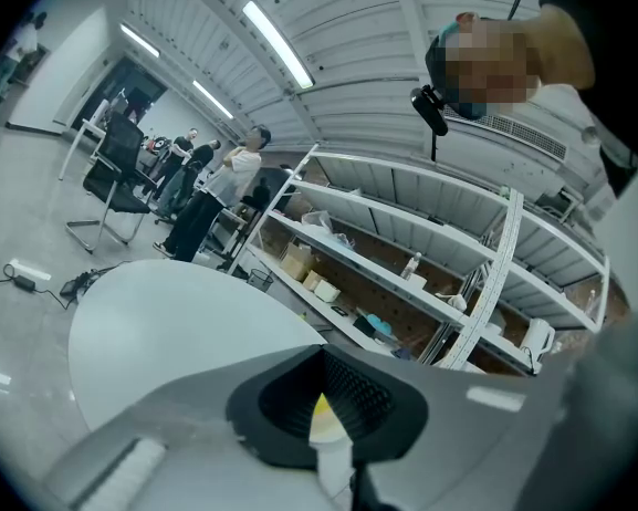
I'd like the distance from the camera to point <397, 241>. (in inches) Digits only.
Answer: 59.5
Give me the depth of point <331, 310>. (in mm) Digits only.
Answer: 1076
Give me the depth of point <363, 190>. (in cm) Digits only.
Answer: 180.9
